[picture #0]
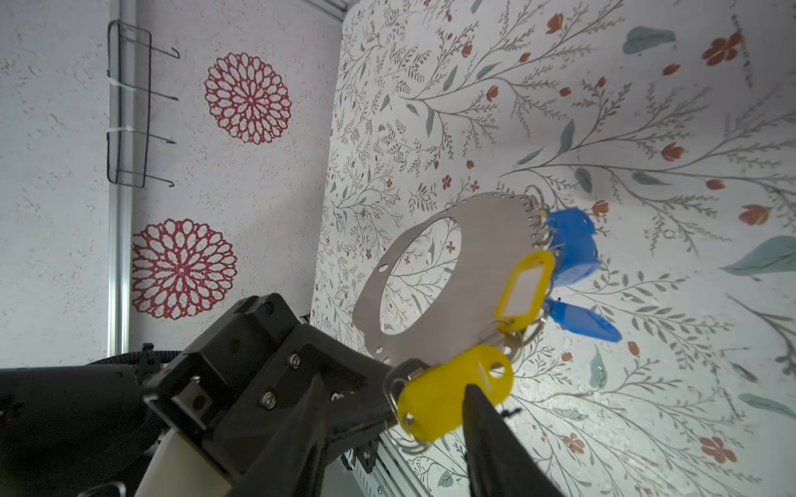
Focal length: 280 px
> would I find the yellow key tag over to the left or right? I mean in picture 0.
right
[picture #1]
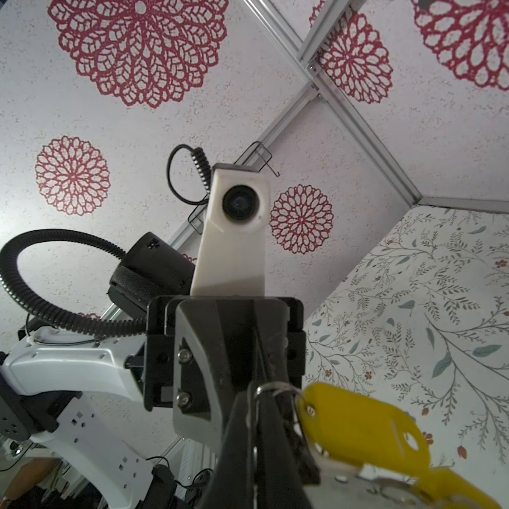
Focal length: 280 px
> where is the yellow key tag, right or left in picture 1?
right
